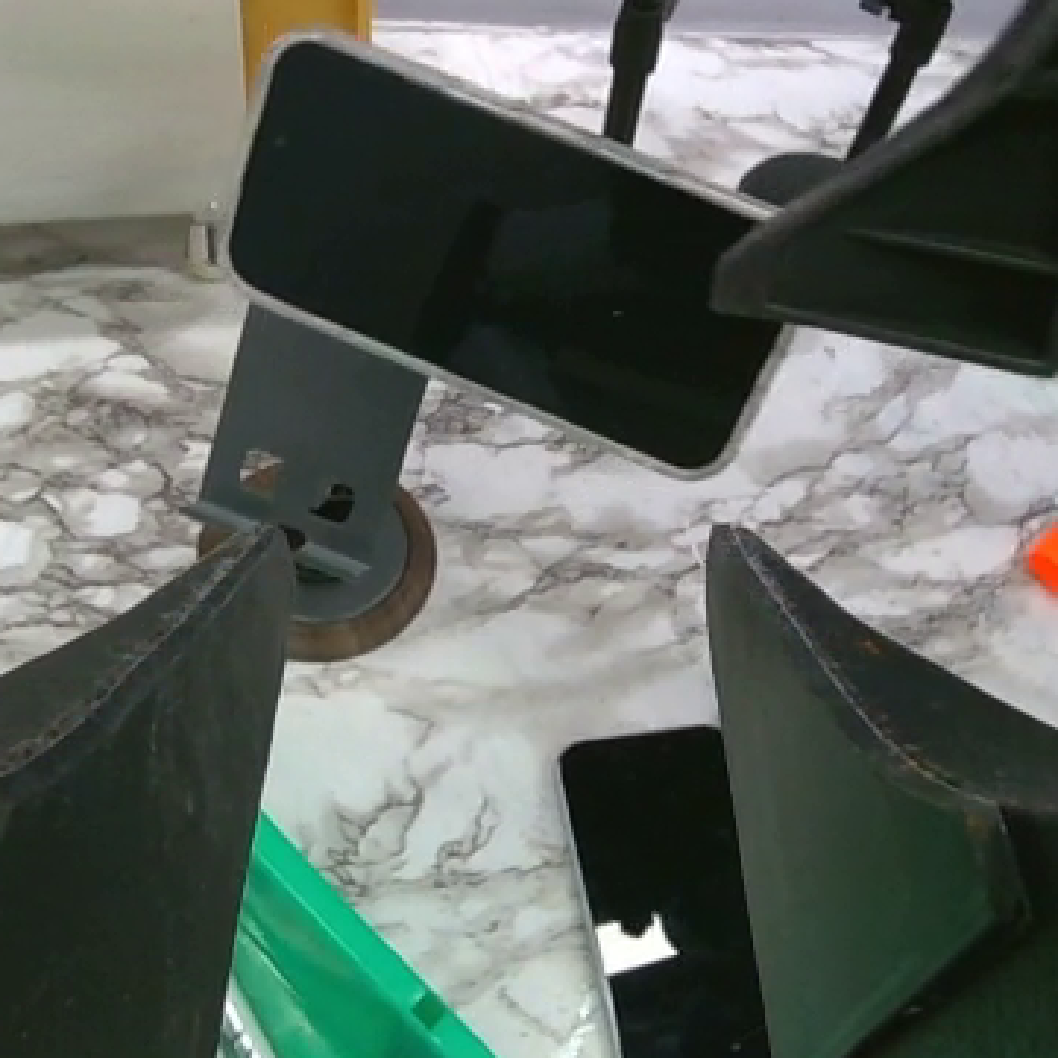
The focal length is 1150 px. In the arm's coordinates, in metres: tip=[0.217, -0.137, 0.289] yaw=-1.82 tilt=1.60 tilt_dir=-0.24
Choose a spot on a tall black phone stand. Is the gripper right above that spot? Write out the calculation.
Tall black phone stand: pixel (303, 467)
Going straight down, the gripper lands at: (390, 987)
Error right in the picture: about -0.045 m
Error up in the picture: about 0.158 m
Picture right, in the arm's axes = (cos(yaw), sin(yaw)) = (cos(-1.82), sin(-1.82)) = (-0.247, -0.969)
Picture up, in the arm's axes = (-sin(yaw), cos(yaw)) = (0.969, -0.247)
Move = error right * picture right + error up * picture up = -0.045 * (-0.247, -0.969) + 0.158 * (0.969, -0.247) = (0.164, 0.005) m
Goal = tip + move = (0.217, -0.137) + (0.164, 0.005) = (0.381, -0.132) m
Length of the move = sqrt(0.164^2 + 0.005^2) = 0.164 m
Lined up (within 0.02 m)? 0.164 >= 0.02, so no
